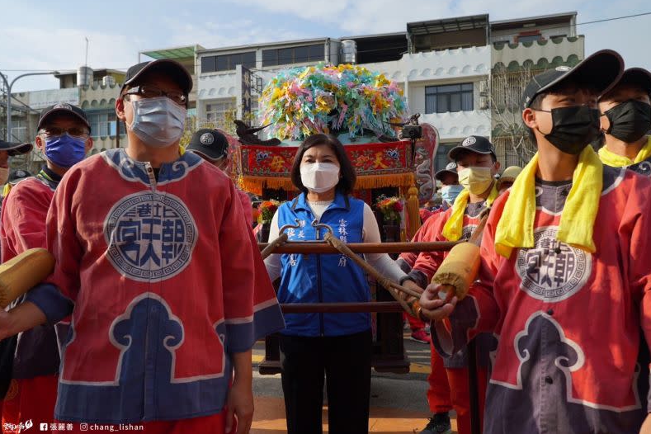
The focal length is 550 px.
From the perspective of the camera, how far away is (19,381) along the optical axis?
274 cm

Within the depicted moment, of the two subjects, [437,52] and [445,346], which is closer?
[445,346]

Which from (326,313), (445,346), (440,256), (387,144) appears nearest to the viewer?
(445,346)

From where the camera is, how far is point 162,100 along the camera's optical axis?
203 cm

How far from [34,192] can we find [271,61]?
28357 millimetres

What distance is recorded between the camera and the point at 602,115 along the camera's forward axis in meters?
2.91

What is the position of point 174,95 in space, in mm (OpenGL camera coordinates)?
(-573, 462, -2100)

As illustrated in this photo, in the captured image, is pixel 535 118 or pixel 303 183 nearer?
pixel 535 118

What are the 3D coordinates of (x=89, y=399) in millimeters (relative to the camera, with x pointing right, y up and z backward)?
(-771, -597, -1808)

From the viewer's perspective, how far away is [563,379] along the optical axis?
1.88m

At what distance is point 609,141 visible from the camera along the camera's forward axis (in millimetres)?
3124

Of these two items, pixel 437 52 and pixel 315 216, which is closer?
pixel 315 216

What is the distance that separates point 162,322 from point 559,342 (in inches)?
52.9

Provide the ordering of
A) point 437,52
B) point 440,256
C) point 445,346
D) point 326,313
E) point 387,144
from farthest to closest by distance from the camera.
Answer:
point 437,52 > point 387,144 > point 440,256 > point 326,313 > point 445,346

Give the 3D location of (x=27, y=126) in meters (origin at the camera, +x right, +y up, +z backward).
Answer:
(-17.71, 5.37, -32.86)

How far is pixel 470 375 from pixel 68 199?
1.96 meters

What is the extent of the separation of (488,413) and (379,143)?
12.4 ft

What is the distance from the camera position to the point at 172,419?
1820 millimetres

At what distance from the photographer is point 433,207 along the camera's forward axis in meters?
10.9

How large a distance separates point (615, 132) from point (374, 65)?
2510 centimetres

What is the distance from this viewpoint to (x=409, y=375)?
5727mm

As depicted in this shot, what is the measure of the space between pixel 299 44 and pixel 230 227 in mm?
28622

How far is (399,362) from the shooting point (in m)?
4.23
